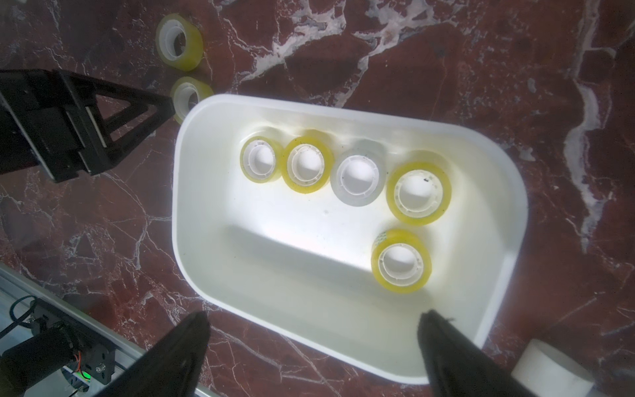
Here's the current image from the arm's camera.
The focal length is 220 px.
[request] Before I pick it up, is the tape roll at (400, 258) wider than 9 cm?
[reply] nope
